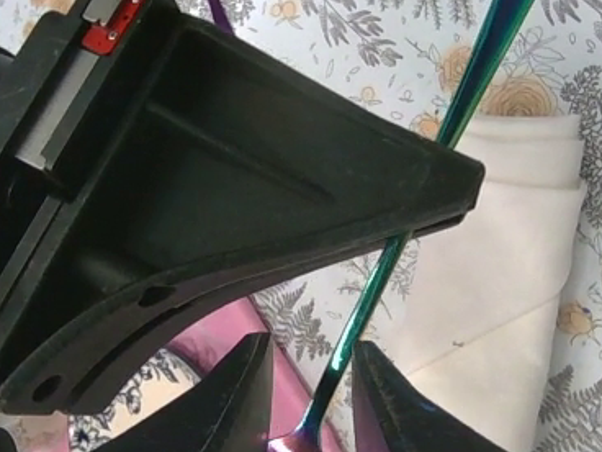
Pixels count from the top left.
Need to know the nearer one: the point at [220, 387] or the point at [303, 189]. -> The point at [220, 387]
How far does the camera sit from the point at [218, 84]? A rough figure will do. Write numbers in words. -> Sixteen centimetres
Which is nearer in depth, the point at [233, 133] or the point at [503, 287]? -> The point at [233, 133]
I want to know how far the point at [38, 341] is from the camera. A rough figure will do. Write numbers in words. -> Fifteen centimetres
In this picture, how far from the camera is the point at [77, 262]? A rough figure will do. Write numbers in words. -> Fifteen centimetres
